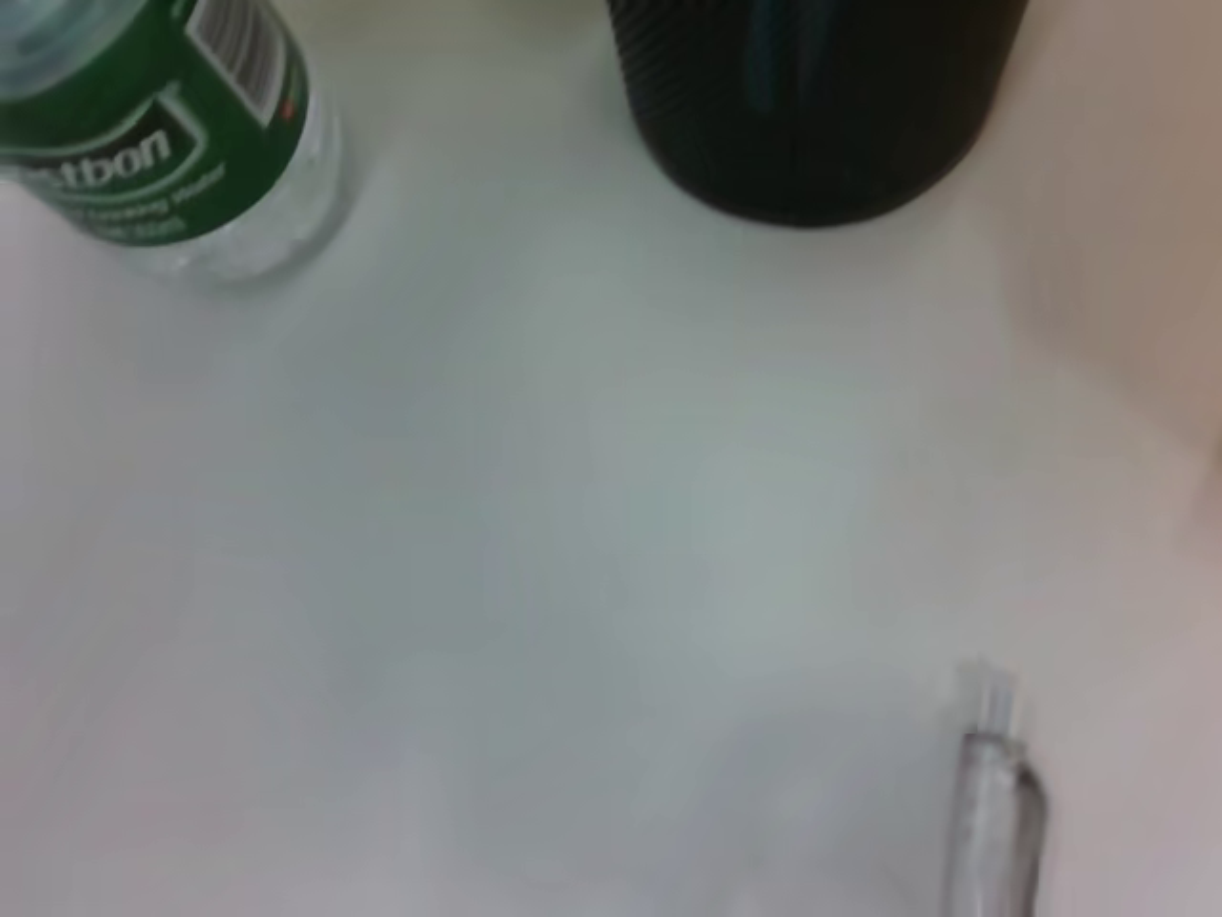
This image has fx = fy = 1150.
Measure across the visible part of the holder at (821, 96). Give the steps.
Actual size ≈ 7.0 cm
Edge pixels: (632, 114), (988, 114)
Size in pixels = 988 - 632 = 356 px
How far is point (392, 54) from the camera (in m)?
0.263
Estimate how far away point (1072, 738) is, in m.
0.212
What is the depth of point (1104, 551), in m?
0.219
